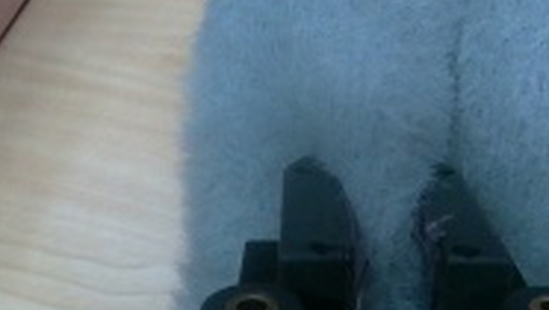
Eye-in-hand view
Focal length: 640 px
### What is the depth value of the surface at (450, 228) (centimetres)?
8.2

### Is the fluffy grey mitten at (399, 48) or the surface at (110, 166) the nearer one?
fluffy grey mitten at (399, 48)

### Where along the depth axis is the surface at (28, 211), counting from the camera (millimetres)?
250

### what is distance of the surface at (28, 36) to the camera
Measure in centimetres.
30.9

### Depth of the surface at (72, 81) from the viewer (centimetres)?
28.8

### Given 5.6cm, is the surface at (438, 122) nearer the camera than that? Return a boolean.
False

